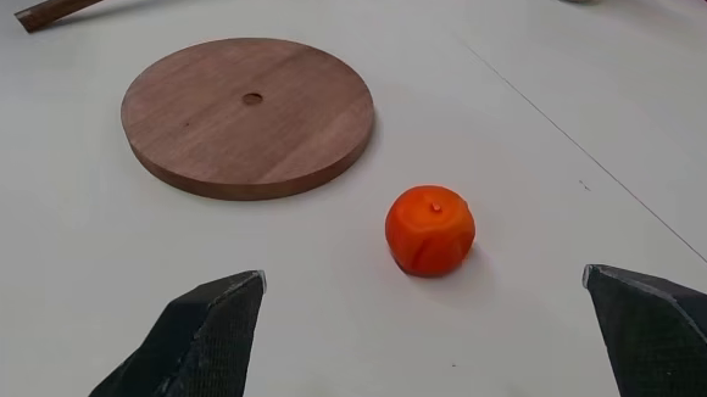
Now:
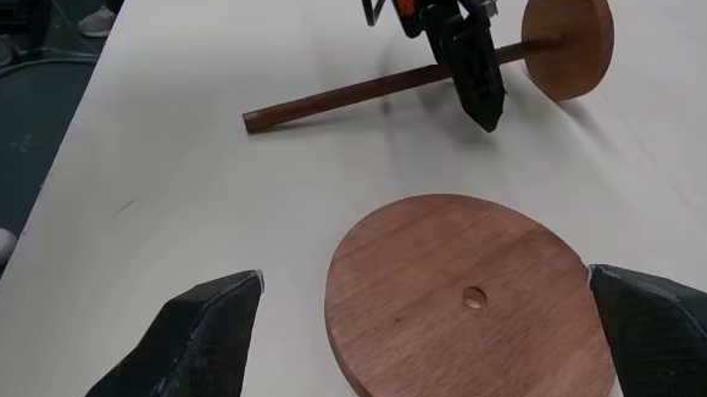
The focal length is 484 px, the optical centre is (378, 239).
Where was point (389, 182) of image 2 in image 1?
[173, 45]
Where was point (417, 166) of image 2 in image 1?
[198, 30]
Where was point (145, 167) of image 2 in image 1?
out of view
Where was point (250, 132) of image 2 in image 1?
[30, 31]
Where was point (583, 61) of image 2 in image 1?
out of view
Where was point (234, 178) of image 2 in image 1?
[22, 67]
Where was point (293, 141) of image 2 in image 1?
[76, 32]
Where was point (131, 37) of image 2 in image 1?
out of view
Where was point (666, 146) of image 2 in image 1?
out of view
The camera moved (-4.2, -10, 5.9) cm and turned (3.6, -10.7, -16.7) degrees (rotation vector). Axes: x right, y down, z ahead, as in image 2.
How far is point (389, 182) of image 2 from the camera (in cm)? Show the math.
Match in image 1: (173, 45)
Lens distortion: small
Without the rotation = (173, 45) rotated by (-3.6, 10.7, 16.7) degrees = (330, 53)
Shift in y = 53 − 182 = -129 px
Pixels from centre = 53 − 239 = -186 px
Depth = (focal length × move down − pixels from centre × move ahead) ÷ shift = (484 × (-10) − (-186) × 5.9) ÷ (-129) = (-4840 − (-1097.4)) ÷ (-129) = -3742.6 ÷ (-129) = 29.0 cm
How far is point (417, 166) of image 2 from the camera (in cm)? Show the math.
Match in image 1: (198, 30)
Lens distortion: small
Without the rotation = (198, 30) rotated by (-3.6, 10.7, 16.7) degrees = (355, 45)
Shift in y = 45 − 166 = -121 px
Pixels from centre = 45 − 239 = -194 px
Depth = (focal length × move down − pixels from centre × move ahead) ÷ shift = (484 × (-10) − (-194) × 5.9) ÷ (-121) = (-4840 − (-1144.6)) ÷ (-121) = -3695.4 ÷ (-121) = 30.5 cm
